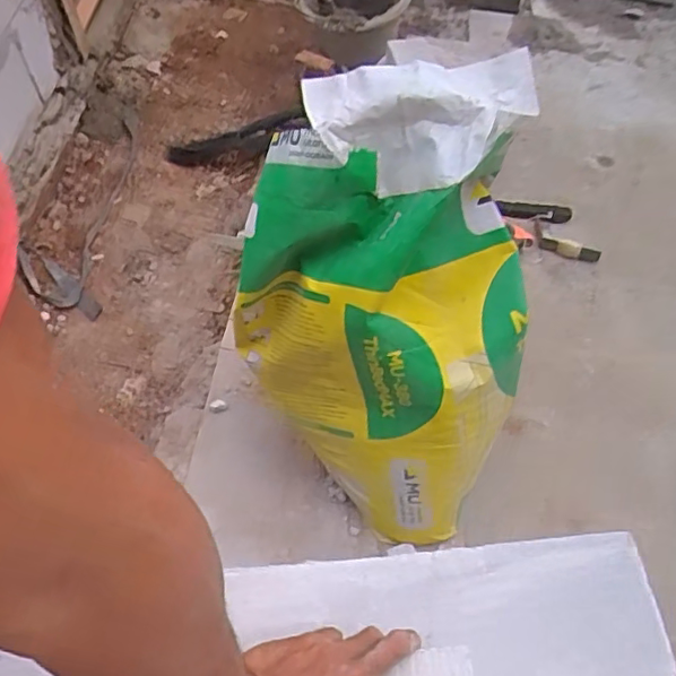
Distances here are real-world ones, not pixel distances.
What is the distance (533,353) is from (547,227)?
1.029 ft

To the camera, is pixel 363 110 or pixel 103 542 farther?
pixel 363 110

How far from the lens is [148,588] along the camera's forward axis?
27.0cm

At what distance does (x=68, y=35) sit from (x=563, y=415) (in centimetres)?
126.6

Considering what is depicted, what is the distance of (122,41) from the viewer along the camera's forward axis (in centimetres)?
168.1

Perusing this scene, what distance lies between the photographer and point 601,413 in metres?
1.021

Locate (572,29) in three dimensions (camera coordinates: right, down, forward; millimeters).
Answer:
(572, -751, 1618)

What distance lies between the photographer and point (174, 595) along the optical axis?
28.1 cm

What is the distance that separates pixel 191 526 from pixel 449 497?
1.965ft

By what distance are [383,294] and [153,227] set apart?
2.980 feet

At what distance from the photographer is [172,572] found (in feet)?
0.898

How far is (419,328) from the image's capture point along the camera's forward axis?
0.719 meters

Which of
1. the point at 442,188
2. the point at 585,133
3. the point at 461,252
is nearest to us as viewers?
the point at 442,188

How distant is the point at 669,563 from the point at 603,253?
54.0 cm

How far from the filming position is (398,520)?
0.869m

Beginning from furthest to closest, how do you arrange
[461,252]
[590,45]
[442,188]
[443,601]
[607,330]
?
1. [590,45]
2. [607,330]
3. [461,252]
4. [442,188]
5. [443,601]

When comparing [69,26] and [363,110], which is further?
[69,26]

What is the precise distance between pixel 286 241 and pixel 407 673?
0.421 m

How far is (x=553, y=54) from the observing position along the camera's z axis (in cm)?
151.7

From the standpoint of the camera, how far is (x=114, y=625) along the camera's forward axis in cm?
27.5

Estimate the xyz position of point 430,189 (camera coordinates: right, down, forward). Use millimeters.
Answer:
(93, -149, 666)

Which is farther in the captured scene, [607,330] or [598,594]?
[607,330]

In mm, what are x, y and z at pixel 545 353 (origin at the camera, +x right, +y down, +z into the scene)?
(343, 25, 1097)
